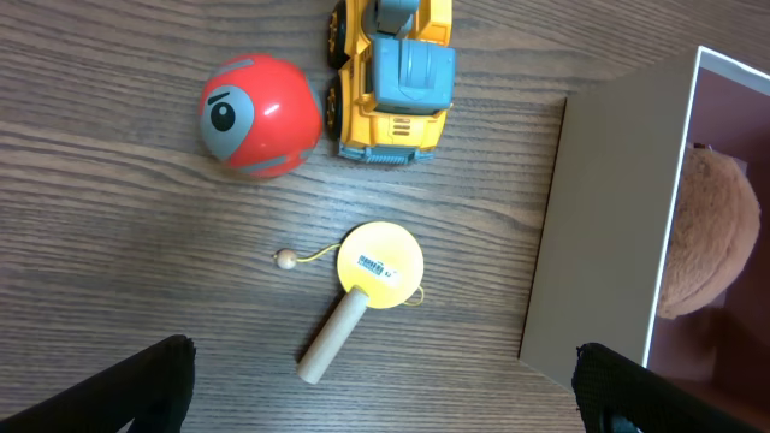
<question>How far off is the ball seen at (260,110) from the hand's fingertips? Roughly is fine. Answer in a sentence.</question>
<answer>Distance from the claw tips to the ball seen at (260,110) is estimated at 0.12 m.</answer>
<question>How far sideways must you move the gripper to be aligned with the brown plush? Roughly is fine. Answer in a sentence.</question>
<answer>Measured left/right from the fingertips, the brown plush sits 0.17 m to the right.</answer>
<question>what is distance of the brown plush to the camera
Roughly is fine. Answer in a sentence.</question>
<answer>From the viewpoint of this photo, the brown plush is 0.20 m away.</answer>
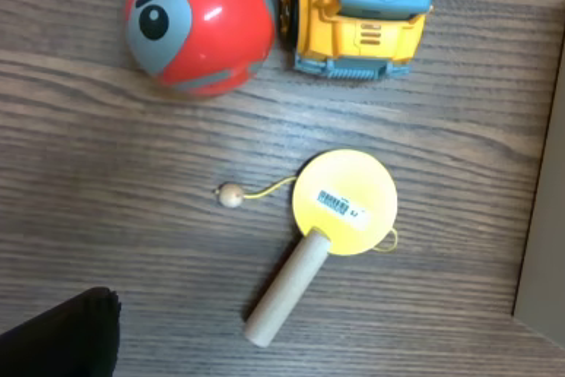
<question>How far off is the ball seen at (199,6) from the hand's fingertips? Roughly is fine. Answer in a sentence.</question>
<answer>Distance from the claw tips to the ball seen at (199,6) is estimated at 0.12 m.</answer>
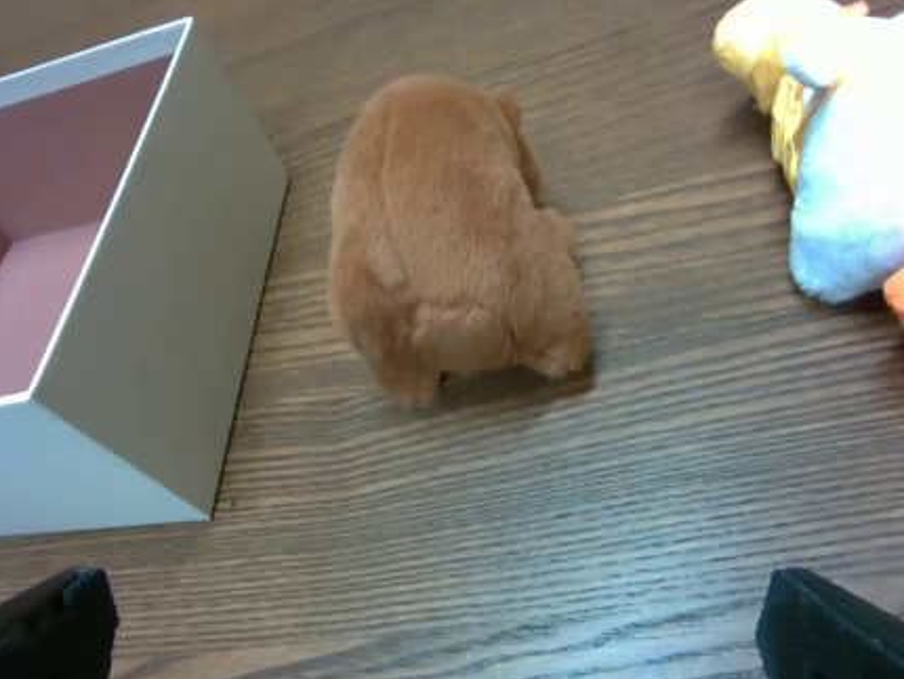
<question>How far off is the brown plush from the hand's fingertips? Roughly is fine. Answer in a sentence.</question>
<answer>Distance from the claw tips to the brown plush is estimated at 0.13 m.</answer>
